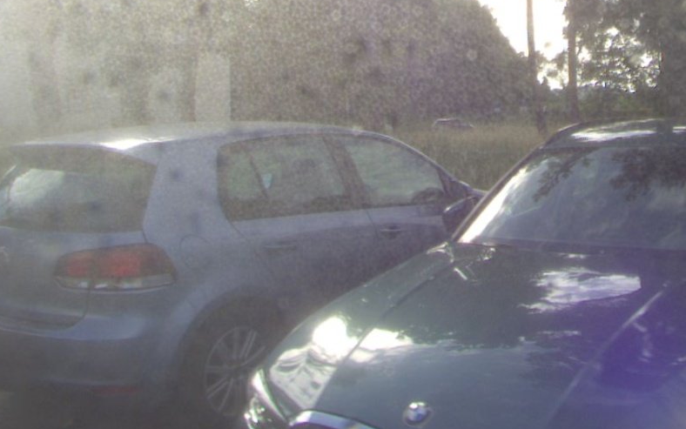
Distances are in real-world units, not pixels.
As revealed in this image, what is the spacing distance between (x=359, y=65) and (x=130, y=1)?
26.3 feet

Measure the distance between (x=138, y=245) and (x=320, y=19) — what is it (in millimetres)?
19601

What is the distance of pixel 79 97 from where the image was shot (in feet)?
191

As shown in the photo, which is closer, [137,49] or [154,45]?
[154,45]

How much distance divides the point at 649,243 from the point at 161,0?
31.2 meters

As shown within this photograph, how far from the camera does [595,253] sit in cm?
429

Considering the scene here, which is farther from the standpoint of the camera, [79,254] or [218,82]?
[218,82]

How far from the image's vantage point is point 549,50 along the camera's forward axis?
51.2m

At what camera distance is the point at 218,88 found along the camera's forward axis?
218 ft

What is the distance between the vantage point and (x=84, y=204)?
470 centimetres

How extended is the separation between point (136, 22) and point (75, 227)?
2641 cm

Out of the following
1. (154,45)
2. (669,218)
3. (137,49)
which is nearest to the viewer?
(669,218)

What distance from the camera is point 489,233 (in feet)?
12.7

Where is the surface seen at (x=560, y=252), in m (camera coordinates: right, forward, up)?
(1.20, 4.61, -0.21)

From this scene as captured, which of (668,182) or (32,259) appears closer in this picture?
(668,182)

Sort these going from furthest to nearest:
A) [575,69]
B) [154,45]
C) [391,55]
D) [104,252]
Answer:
[575,69], [154,45], [391,55], [104,252]

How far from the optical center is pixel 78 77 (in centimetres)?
5792

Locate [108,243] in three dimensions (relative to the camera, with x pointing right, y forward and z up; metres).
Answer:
(-1.01, 4.03, -0.11)

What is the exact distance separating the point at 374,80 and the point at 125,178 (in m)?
19.2

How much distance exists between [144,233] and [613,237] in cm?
238

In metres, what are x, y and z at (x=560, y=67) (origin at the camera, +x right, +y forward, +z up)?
(13.29, 50.52, 8.61)

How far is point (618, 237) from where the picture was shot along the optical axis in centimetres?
447

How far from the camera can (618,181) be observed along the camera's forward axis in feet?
14.5
